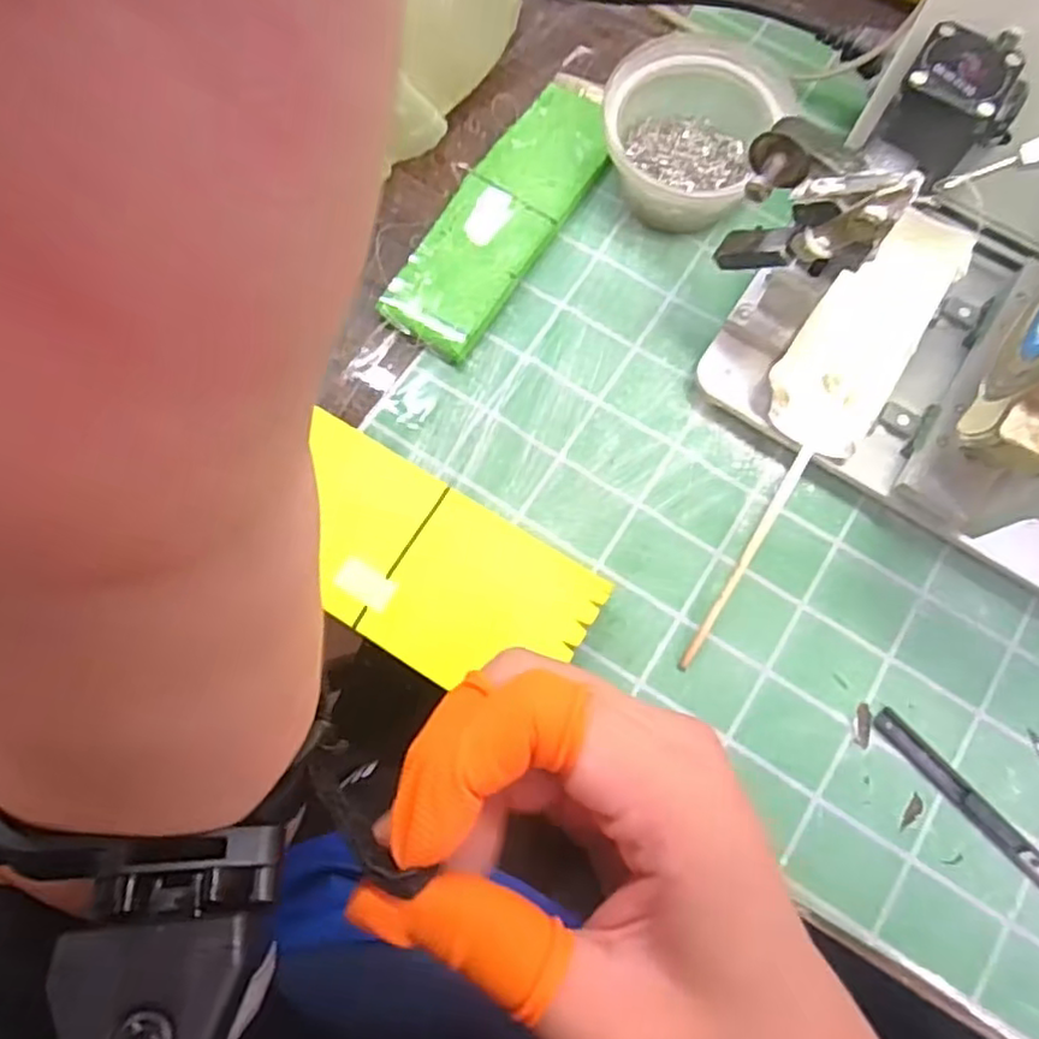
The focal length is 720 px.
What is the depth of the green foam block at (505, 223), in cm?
41.4
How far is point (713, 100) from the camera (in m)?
0.377
